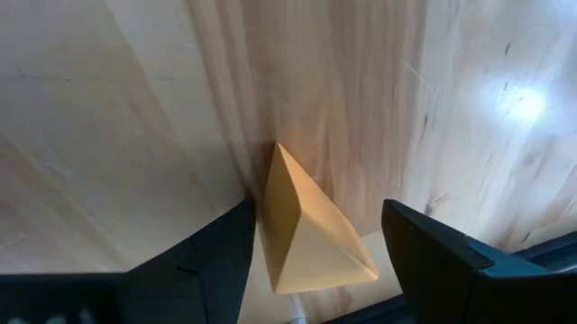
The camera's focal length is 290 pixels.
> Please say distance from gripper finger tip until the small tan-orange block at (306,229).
Around 3.0 centimetres, I'd say.
